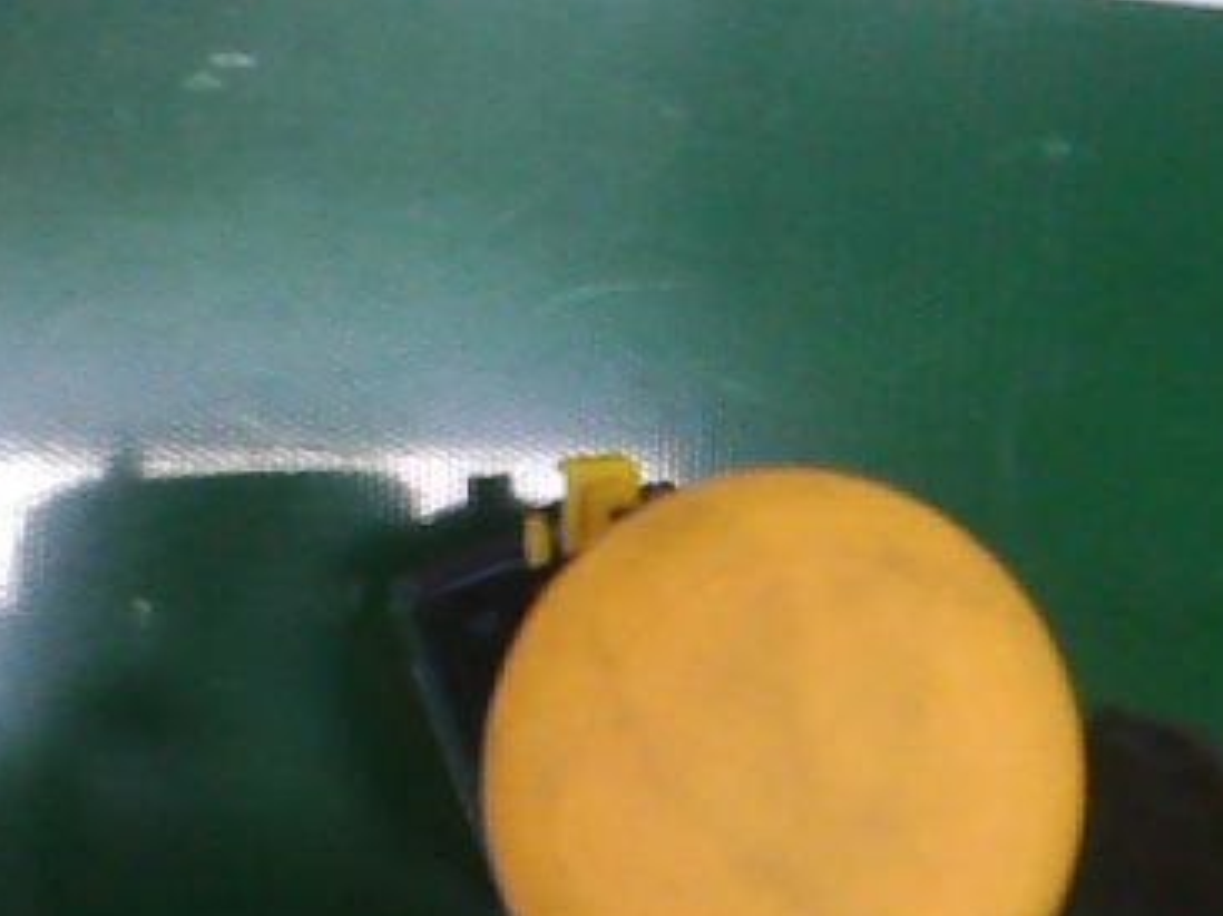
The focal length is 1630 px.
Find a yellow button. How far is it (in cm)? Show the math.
Position in the image: (786, 773)
Opposite edges: (482, 783), (1080, 783)
Apparent size = 1080 - 482 = 598 px
Actual size ≈ 3.9 cm
Depth = focal length · actual size / apparent size = 1630 · 3.9 / 598 = 10.6 cm
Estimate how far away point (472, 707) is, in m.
0.162
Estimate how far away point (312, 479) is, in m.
0.170
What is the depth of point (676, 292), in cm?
17.6
